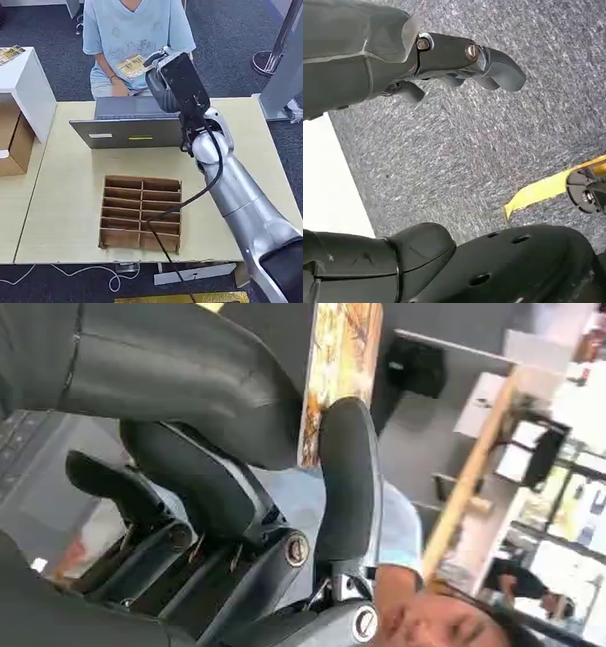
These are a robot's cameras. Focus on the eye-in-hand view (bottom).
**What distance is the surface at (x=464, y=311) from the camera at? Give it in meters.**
Approx. 2.76 m.

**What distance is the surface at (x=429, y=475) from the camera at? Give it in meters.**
Approx. 2.76 m.

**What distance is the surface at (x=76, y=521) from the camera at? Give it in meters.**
Approx. 0.62 m.

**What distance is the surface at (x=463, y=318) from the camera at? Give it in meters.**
Approx. 2.76 m.

